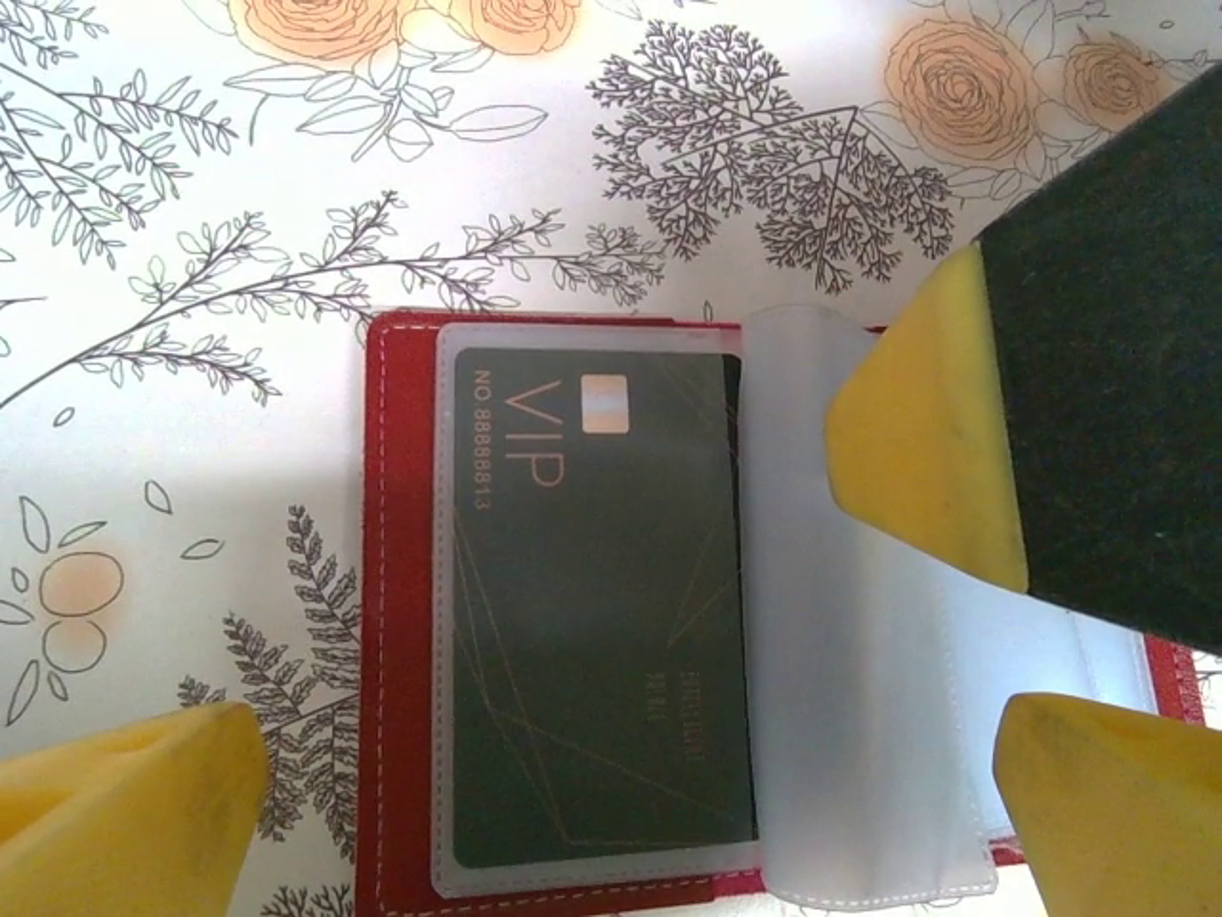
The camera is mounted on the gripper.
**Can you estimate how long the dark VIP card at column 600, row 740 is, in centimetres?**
8.8cm end to end.

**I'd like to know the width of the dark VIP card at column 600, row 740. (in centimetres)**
My estimate is 4.9cm.

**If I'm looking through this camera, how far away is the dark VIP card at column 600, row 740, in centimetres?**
The camera is 12.6cm from the dark VIP card at column 600, row 740.

